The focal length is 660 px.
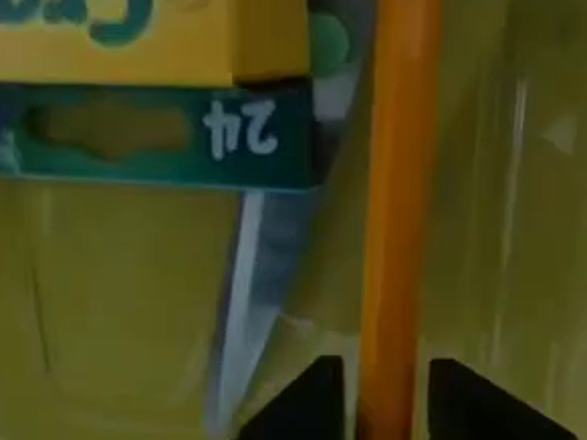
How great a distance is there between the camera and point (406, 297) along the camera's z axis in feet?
0.280

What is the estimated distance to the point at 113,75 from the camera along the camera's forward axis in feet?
0.288

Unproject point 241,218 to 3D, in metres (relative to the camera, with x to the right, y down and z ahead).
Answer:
(-0.009, 0.000, 0.122)

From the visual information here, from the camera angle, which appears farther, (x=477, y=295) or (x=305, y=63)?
(x=477, y=295)

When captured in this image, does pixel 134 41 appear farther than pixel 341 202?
No

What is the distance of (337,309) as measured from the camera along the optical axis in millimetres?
127

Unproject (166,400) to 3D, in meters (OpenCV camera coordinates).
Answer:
(-0.027, 0.039, 0.139)

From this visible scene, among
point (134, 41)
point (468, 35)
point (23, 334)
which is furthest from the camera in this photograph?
point (23, 334)

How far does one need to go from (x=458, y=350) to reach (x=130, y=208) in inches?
2.80

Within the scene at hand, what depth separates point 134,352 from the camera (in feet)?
0.450

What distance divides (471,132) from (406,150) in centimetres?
4.1

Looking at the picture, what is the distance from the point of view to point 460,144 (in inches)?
4.70

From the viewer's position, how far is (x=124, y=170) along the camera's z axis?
4.80 inches

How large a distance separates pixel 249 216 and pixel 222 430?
49mm

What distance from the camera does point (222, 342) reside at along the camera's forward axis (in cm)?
12.7

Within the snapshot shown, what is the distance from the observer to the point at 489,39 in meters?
0.114

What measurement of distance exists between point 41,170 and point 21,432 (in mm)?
59
